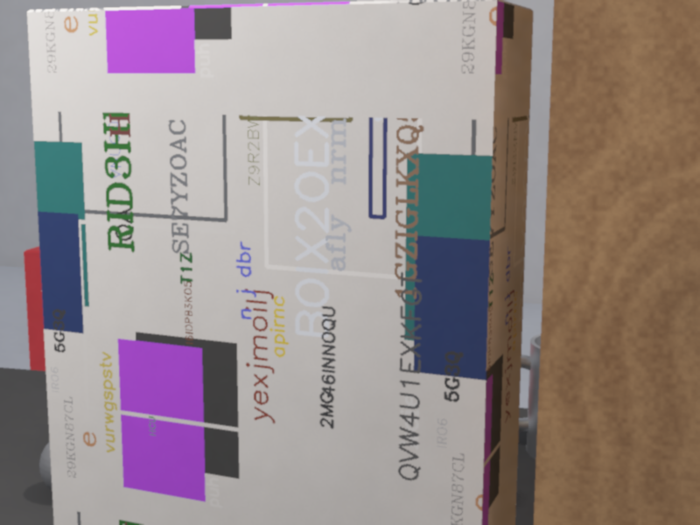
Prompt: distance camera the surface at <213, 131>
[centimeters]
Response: 35.0

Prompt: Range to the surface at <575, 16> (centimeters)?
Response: 27.9

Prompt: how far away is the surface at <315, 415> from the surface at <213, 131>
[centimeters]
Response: 10.5

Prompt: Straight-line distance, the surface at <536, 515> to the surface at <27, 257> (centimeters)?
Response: 197.2

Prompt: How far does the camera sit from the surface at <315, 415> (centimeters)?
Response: 35.3

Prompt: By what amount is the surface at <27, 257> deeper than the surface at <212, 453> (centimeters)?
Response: 176.1

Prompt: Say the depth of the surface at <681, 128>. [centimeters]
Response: 27.7

